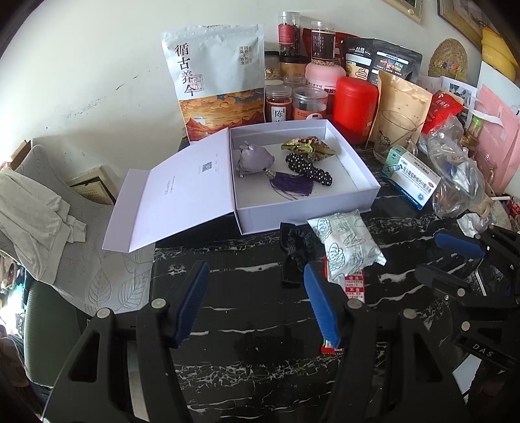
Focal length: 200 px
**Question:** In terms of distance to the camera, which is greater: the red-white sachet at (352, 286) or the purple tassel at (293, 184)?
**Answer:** the purple tassel

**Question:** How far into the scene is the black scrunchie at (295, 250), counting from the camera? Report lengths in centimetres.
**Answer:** 26.9 centimetres

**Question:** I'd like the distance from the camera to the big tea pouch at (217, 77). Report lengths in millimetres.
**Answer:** 324 millimetres

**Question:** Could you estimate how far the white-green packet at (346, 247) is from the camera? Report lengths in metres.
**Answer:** 0.230 metres

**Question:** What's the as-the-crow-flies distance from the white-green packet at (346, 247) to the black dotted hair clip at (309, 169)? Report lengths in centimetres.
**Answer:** 16.9 centimetres

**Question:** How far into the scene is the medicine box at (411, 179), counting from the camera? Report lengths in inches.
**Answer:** 11.8 inches

